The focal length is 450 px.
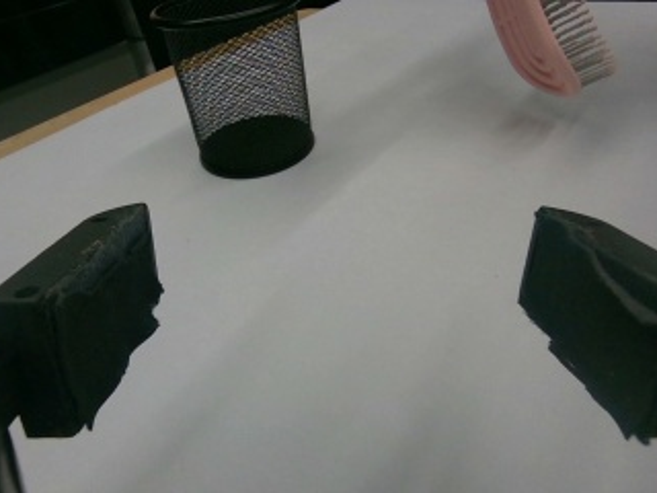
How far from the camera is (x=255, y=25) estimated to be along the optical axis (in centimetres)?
24.3

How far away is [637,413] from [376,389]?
0.11m

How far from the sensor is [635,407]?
72mm

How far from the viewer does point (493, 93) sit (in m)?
0.36

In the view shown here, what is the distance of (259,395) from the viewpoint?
174 mm

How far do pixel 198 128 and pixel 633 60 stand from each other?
0.36 metres

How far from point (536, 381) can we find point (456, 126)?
209mm

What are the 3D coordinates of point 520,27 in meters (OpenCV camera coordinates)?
(0.118, -0.135, 0.279)

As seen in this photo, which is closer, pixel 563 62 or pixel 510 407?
pixel 510 407

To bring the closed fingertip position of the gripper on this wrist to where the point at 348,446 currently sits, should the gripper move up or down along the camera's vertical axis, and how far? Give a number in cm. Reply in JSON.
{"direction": "down", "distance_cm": 6.8}

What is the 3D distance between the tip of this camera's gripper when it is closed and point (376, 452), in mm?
81

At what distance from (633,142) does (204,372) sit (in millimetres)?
291

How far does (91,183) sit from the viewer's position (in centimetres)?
31.5

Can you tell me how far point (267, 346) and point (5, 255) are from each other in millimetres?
185

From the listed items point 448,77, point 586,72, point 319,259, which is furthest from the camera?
point 448,77

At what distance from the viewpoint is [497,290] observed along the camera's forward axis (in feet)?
0.67

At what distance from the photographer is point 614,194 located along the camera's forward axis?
25.1cm

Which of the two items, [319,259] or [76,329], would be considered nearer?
[76,329]

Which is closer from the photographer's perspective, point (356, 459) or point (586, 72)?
point (356, 459)

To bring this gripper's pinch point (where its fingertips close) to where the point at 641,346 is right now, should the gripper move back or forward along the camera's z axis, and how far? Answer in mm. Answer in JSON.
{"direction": "back", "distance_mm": 41}

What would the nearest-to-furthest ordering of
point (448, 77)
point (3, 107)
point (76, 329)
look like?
1. point (76, 329)
2. point (448, 77)
3. point (3, 107)

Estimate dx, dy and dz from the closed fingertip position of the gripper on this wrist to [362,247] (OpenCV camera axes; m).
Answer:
(0.012, -0.001, 0.123)

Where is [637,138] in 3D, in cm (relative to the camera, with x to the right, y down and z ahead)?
(19.7, -6.9, 29.0)

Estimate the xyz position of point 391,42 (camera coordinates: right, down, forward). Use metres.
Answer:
(0.066, -0.218, 0.477)

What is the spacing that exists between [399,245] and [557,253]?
14.5 cm

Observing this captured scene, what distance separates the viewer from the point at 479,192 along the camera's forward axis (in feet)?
0.86

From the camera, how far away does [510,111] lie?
1.095 ft
